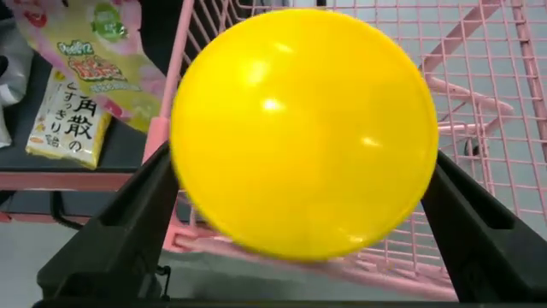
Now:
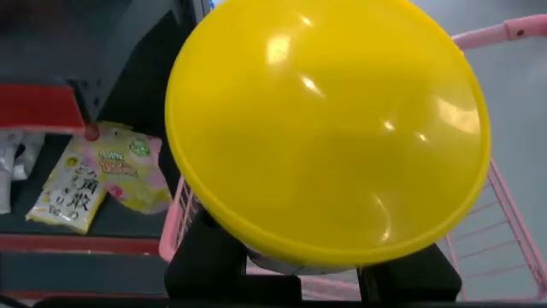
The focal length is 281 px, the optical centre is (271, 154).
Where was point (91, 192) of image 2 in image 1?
[91, 113]
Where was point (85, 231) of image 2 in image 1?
[93, 165]
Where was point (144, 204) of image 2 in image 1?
hidden
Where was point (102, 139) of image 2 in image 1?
[52, 19]
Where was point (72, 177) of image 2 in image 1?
[65, 95]
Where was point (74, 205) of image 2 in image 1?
[74, 133]
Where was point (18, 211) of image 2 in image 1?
[19, 144]
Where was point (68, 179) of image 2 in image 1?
[61, 98]
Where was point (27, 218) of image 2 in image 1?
[28, 152]
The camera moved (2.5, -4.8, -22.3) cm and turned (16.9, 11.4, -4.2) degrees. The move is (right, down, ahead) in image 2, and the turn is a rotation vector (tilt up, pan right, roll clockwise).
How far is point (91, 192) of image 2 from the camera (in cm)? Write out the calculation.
In image 1: (91, 113)
Lens distortion: small
Without the rotation = (91, 113) rotated by (-16.9, -11.4, 4.2) degrees = (2, 179)
Shift in x = 2 - 91 = -89 px
Pixels from centre = 2 - 271 = -269 px
Depth = (focal length * move right - pixels from centre * move ahead) / shift = (281 * 2.5 - (-269) * (-22.3)) / (-89) = (702.5 - 5998.7) / (-89) = -5296.2 / (-89) = 59.5 cm
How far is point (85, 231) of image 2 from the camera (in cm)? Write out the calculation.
In image 1: (93, 165)
Lens distortion: small
Without the rotation = (93, 165) rotated by (-16.9, -11.4, 4.2) degrees = (-16, 242)
Shift in x = -16 - 85 = -101 px
Pixels from centre = -16 - 271 = -287 px
Depth = (focal length * move right - pixels from centre * move ahead) / shift = (281 * 2.5 - (-287) * (-22.3)) / (-101) = (702.5 - 6400.1) / (-101) = -5697.6 / (-101) = 56.4 cm
